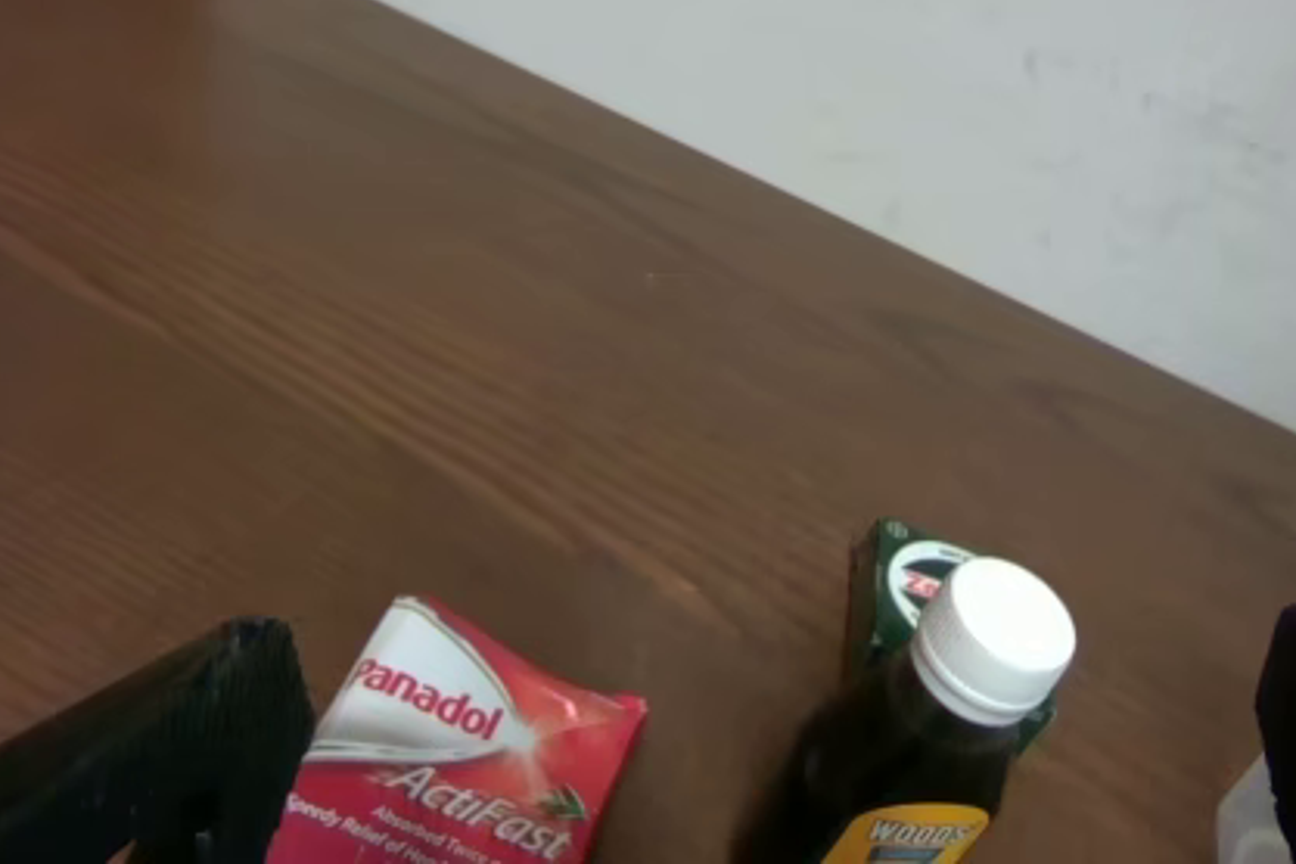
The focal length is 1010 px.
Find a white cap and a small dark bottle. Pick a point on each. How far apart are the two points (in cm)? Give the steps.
White cap: pixel (996, 635), depth ≈ 20.4 cm
Small dark bottle: pixel (887, 790), depth ≈ 21.7 cm
Gap in the image plane ≈ 4.3 cm
Depth gap = 21.7 − 20.4 = 1.3 cm
Total distance = √(gap in the image plane² + depth gap²) = √(4.3² + 1.3²) = 4.5 cm
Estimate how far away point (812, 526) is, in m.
0.38
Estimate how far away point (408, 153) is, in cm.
51.1
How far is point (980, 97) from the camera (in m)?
0.57
